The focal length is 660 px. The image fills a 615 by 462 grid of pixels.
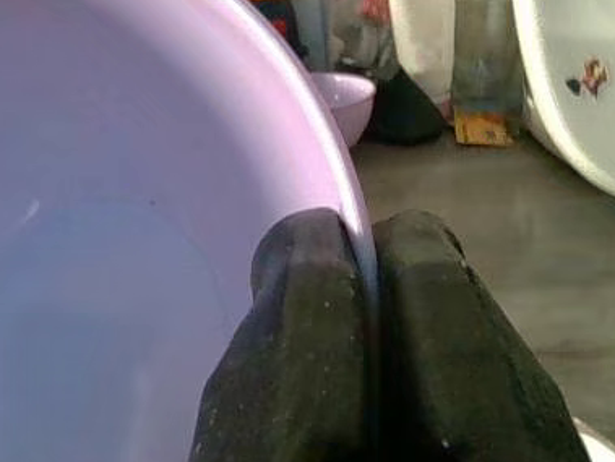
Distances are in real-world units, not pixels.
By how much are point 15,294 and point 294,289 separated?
0.332 feet

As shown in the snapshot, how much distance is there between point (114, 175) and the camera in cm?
14.1

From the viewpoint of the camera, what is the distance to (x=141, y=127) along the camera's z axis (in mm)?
132

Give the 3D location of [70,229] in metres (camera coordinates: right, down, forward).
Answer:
(-0.054, 0.000, 0.146)

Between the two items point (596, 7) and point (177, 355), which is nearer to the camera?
point (177, 355)

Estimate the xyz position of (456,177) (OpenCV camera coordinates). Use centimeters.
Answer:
(11.9, -4.3, 53.1)

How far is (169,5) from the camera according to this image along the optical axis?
105 mm

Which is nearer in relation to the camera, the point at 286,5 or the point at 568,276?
the point at 568,276

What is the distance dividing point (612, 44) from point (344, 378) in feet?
1.469

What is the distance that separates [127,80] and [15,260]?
0.053m

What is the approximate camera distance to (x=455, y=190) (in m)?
0.508

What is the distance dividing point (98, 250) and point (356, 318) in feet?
0.301

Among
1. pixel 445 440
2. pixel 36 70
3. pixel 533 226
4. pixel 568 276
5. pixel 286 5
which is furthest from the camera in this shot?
pixel 286 5

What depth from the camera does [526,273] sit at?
15.24 inches

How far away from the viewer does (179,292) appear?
0.455ft

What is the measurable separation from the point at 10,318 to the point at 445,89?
0.566 meters

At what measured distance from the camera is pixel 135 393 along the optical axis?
0.456 ft

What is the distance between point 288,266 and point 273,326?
0.010 m

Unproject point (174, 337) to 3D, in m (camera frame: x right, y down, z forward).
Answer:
(-0.028, 0.022, 0.138)

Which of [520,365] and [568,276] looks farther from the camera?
[568,276]

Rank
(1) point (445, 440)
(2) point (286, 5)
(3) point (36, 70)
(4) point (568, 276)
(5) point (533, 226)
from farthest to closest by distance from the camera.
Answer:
(2) point (286, 5)
(5) point (533, 226)
(4) point (568, 276)
(3) point (36, 70)
(1) point (445, 440)

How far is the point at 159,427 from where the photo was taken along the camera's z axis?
0.136 m

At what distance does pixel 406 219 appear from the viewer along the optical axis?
88 millimetres
